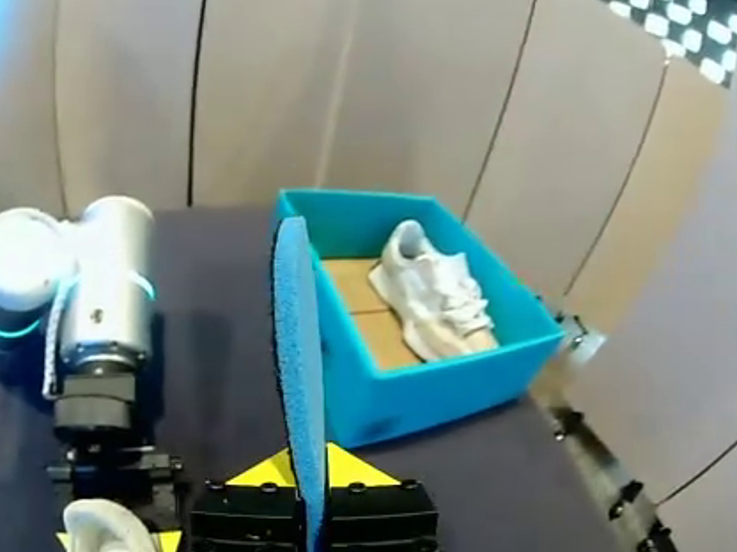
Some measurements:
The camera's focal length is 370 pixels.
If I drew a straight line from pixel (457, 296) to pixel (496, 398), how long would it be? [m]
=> Close to 0.16 metres.
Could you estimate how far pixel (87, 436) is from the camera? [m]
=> I'd say 0.20 metres.
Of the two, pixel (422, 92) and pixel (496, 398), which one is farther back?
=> pixel (422, 92)
